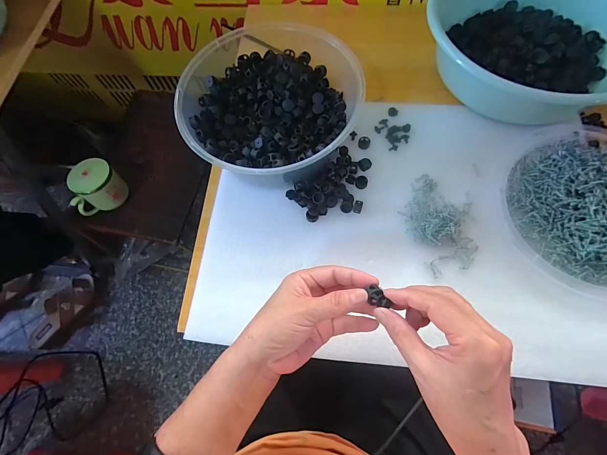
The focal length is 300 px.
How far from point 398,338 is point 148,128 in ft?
2.61

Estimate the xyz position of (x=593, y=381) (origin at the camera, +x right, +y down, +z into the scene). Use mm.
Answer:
(332, 176, 347)

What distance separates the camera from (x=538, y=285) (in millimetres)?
378

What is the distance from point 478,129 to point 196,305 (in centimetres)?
48.9

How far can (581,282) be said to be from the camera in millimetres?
372

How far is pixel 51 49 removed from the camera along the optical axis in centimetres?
93.7

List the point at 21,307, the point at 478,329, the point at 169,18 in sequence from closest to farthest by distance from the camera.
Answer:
1. the point at 478,329
2. the point at 169,18
3. the point at 21,307

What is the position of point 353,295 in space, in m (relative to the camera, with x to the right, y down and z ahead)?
(0.046, 0.063, 0.278)

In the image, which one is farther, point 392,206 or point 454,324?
point 392,206

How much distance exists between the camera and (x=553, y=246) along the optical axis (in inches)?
15.24

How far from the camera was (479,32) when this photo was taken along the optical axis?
1.604ft

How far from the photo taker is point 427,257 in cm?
40.4

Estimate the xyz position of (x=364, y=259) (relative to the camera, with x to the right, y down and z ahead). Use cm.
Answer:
(8.2, 4.3, 40.9)

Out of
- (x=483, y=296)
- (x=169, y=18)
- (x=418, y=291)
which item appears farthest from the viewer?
(x=169, y=18)

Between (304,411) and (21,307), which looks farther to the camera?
(21,307)

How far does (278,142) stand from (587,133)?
0.46 meters

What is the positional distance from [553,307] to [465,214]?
0.496ft

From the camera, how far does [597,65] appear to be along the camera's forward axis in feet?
1.54

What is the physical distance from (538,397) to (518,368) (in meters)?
0.36

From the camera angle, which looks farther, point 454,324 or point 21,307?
point 21,307

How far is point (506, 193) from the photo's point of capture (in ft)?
1.35

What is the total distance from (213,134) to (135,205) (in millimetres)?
435

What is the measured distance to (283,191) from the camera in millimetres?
443
